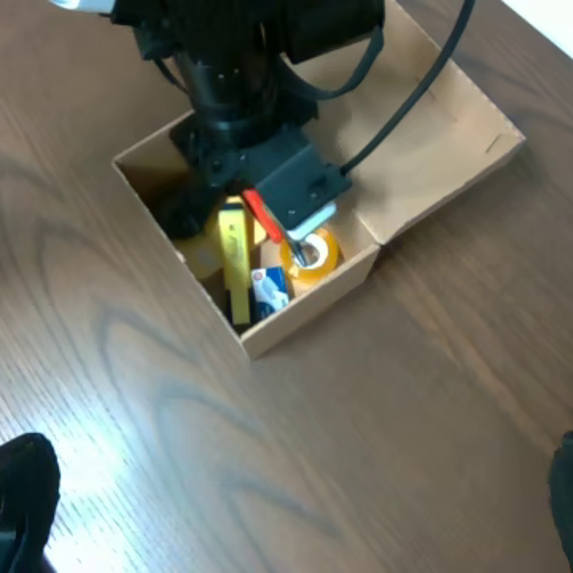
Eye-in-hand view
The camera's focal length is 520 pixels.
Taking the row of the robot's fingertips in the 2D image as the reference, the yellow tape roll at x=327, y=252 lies above it.
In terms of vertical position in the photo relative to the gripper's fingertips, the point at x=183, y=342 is further up.
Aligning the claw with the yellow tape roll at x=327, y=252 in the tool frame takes 1.0 inches to the right and 3.9 inches down.
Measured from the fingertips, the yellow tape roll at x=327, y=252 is 15.1 inches away.
